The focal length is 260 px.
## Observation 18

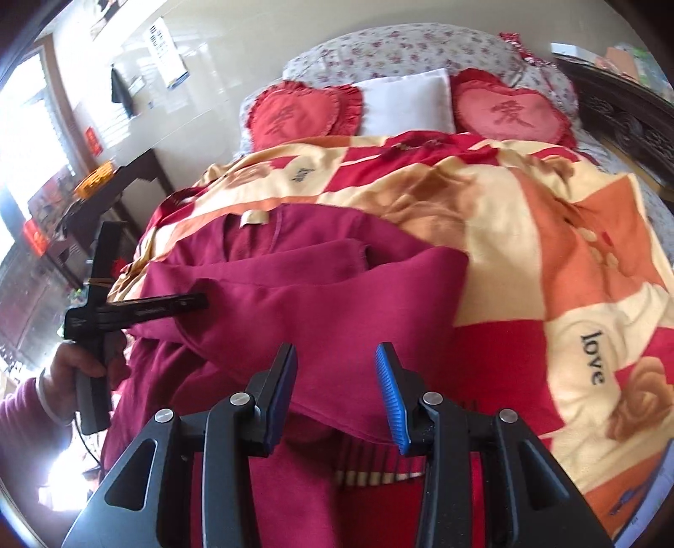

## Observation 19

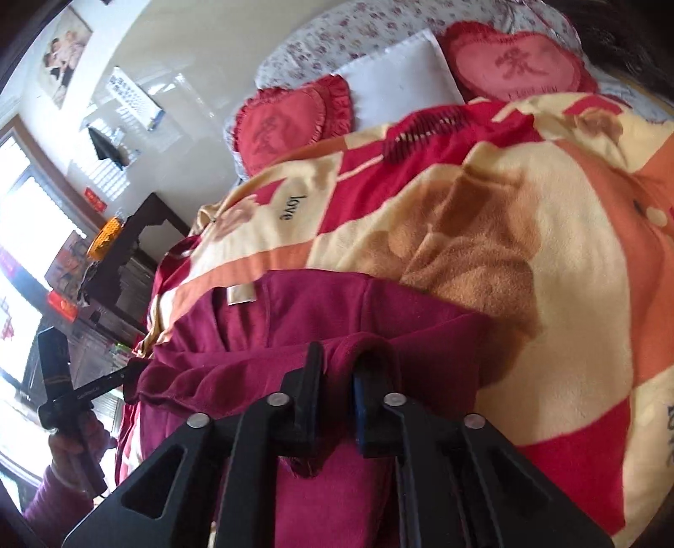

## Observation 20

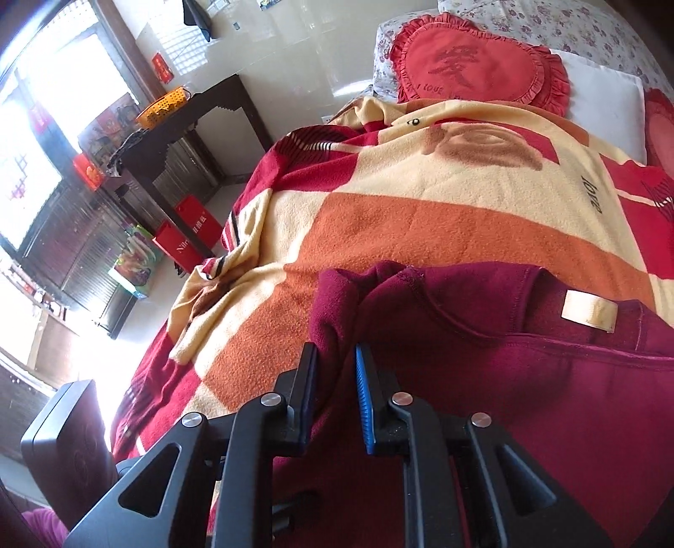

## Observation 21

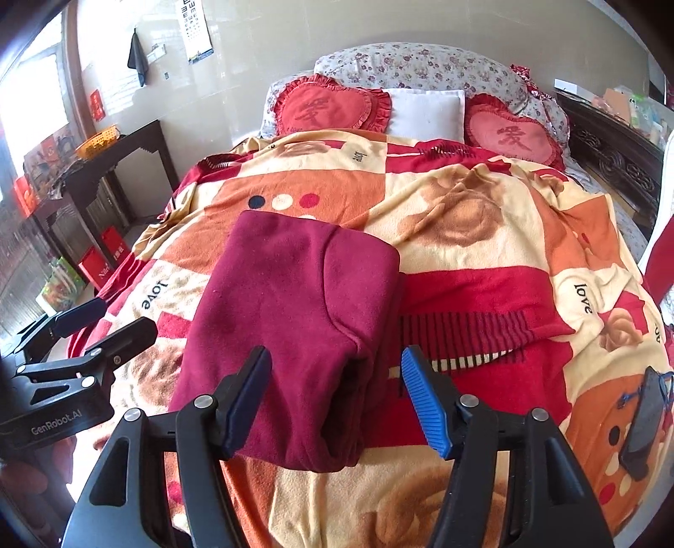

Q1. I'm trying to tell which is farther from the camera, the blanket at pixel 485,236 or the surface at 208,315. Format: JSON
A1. {"answer": "blanket at pixel 485,236"}

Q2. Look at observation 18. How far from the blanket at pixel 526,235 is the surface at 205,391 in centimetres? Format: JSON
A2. {"answer_cm": 36.5}

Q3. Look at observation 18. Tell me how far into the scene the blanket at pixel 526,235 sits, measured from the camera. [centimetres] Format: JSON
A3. {"answer_cm": 21.8}

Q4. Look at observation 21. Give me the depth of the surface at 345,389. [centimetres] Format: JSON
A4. {"answer_cm": 16.2}

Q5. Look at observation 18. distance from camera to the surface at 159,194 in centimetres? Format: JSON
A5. {"answer_cm": 155.6}

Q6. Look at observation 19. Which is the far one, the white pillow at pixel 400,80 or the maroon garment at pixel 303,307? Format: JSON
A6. {"answer": "white pillow"}

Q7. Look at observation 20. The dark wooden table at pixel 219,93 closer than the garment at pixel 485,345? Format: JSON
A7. {"answer": false}

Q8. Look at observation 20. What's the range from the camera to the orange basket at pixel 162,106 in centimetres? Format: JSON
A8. {"answer_cm": 85.6}

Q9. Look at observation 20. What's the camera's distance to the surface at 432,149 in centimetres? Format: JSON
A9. {"answer_cm": 23.5}

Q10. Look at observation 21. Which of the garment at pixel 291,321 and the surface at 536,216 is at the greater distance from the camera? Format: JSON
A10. {"answer": "surface at 536,216"}

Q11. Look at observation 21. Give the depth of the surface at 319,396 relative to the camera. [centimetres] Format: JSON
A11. {"answer_cm": 14.9}

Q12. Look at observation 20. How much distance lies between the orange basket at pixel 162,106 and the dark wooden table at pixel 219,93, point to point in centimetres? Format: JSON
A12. {"answer_cm": 32.9}

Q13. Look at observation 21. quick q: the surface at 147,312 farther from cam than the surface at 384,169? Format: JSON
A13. {"answer": false}

